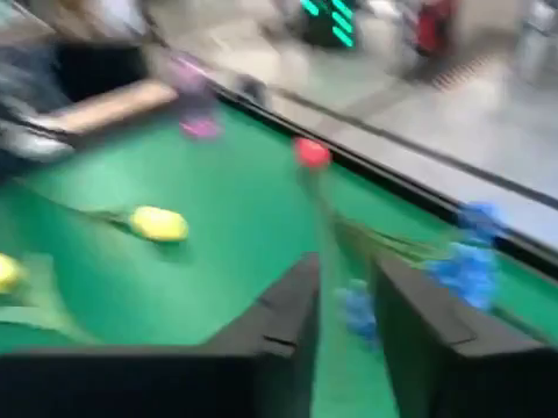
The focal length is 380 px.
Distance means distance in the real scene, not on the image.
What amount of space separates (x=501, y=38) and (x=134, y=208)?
3.594 metres

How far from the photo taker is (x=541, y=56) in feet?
8.848

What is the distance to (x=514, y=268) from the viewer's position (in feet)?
1.183

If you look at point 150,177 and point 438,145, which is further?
point 438,145

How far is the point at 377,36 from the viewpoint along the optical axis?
341.0cm

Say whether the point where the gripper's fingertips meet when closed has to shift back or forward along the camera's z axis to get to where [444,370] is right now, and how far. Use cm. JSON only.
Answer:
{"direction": "back", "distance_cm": 4.5}

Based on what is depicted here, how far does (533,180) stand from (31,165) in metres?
1.916

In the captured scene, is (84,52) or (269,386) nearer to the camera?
(269,386)

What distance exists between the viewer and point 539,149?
6.133 ft

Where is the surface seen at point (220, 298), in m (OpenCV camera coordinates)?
(-0.058, 0.090, 0.383)

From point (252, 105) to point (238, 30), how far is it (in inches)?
141.37

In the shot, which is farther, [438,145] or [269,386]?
[438,145]

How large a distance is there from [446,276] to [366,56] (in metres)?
3.163

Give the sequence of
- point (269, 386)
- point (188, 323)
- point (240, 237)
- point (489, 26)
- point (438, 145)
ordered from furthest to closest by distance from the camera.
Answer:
point (489, 26)
point (438, 145)
point (240, 237)
point (188, 323)
point (269, 386)

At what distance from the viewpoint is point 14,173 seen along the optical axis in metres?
0.618

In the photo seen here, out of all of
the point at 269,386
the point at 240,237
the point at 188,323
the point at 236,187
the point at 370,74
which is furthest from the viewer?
the point at 370,74

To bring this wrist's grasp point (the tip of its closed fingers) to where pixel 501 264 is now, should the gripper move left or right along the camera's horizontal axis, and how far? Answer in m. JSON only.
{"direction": "right", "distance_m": 0.208}

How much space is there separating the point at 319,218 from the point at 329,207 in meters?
0.024

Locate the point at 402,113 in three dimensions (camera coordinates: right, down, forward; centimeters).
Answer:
(78.2, -60.5, 232.1)

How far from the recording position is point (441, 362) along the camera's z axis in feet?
0.209

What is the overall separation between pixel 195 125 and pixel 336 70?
2589 millimetres

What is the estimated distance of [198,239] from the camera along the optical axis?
453mm

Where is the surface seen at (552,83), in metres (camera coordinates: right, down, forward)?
(1.846, -0.851, 2.387)

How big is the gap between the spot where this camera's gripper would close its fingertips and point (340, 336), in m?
0.250

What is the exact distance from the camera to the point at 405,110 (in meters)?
2.330

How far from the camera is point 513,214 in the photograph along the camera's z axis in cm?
154.4

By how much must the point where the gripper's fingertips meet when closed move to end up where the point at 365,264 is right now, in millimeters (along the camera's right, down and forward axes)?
(73, 40, 283)
